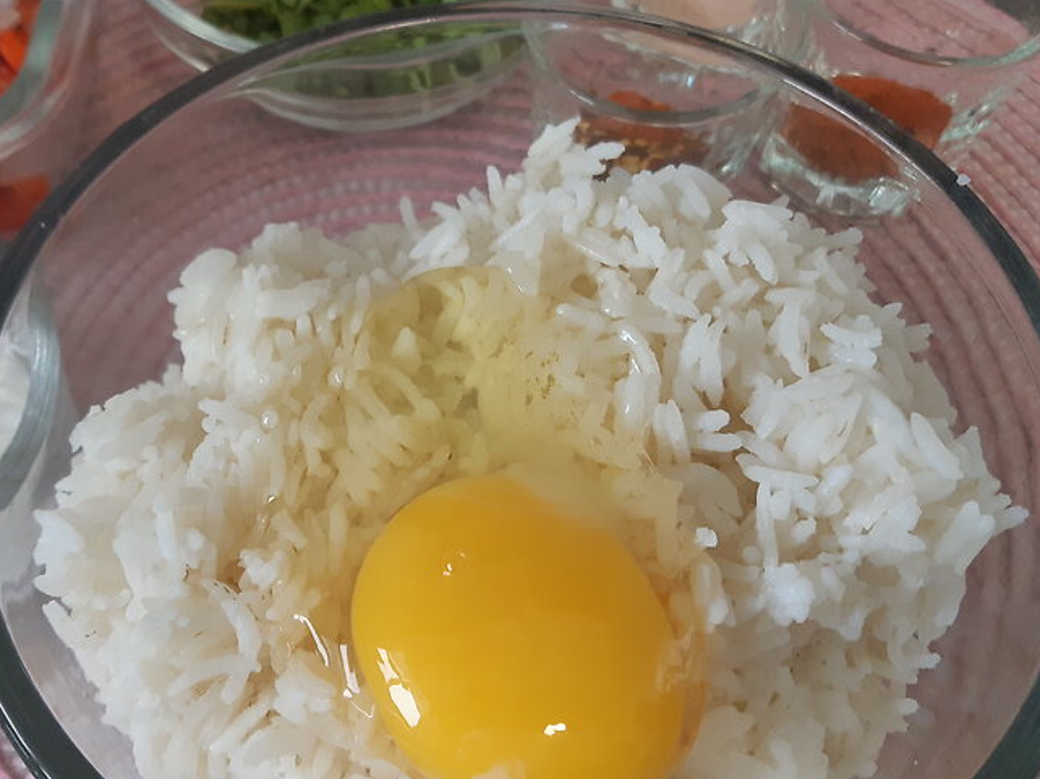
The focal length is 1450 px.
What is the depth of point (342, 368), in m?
0.228
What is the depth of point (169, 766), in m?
0.203
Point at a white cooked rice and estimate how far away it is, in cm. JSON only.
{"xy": [313, 489], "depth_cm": 22.2}
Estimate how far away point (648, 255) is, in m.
0.232
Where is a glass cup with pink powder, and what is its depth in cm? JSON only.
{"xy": [650, 67], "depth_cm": 30.0}
